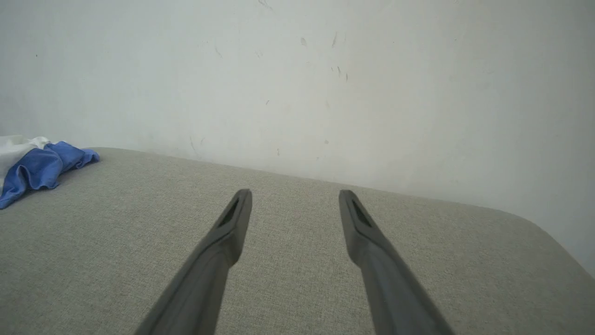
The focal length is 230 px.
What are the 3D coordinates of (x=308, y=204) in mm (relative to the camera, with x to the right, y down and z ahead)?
(23, 64, 383)

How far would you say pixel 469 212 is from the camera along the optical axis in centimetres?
40.7

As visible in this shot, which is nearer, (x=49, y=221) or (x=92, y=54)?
(x=49, y=221)

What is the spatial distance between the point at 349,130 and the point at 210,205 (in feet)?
1.125

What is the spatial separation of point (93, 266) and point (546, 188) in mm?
808

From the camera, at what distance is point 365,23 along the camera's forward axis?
433 millimetres

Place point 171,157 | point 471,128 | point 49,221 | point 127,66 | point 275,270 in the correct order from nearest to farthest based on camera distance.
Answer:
point 275,270 → point 49,221 → point 471,128 → point 171,157 → point 127,66

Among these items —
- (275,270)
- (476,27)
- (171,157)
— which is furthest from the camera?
(171,157)

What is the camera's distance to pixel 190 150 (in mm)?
682

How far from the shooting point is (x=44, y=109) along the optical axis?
764 millimetres

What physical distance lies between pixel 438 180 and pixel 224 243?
57.6cm

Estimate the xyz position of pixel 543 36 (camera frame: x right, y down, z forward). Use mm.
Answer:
(432, -224, 368)

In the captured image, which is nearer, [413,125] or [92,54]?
[413,125]

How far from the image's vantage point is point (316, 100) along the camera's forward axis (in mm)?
523

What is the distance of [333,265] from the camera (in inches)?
10.70

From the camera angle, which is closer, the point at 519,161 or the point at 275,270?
the point at 275,270

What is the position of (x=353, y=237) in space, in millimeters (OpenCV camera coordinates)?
(22, 26, 85)

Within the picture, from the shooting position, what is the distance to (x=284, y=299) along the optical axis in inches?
9.15

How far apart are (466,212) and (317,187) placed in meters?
0.275

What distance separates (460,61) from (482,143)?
0.580 feet

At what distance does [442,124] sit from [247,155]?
47.3 centimetres

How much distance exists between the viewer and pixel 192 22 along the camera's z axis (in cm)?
51.5

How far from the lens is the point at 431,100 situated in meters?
0.461
